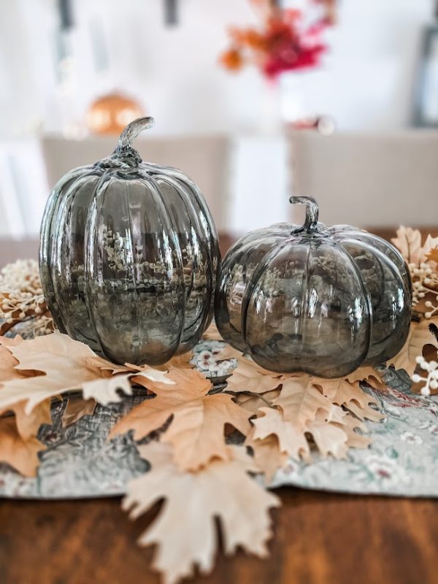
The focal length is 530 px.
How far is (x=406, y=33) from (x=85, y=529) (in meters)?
2.49

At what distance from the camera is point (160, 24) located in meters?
2.34

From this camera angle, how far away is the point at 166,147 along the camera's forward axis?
1.28 m

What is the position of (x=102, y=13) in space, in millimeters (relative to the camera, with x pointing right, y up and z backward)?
(-512, 1226, -2338)

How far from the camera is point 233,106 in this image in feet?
8.06

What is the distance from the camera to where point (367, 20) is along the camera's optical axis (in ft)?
7.45

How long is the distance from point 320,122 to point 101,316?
68.3 inches

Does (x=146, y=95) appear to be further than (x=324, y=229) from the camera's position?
Yes

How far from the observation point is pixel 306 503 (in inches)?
13.2

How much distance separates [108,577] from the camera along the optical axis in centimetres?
28

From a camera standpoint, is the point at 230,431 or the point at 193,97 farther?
the point at 193,97

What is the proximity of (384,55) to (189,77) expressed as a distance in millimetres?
863

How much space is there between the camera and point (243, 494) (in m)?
0.31

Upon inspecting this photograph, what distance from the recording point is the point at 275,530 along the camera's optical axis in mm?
313

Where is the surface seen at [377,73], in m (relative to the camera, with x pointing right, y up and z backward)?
(0.70, 0.97, -2.35)

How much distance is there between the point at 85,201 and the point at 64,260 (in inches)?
2.2

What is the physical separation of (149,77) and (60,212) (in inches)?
84.8

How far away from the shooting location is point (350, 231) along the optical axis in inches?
19.0

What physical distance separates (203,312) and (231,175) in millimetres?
941

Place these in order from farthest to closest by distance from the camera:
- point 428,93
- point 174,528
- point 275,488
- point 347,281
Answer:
point 428,93 → point 347,281 → point 275,488 → point 174,528

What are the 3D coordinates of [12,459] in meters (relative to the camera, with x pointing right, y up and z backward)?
(-0.14, -0.11, -0.36)

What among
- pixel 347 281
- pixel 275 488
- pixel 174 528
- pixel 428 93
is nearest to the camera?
pixel 174 528
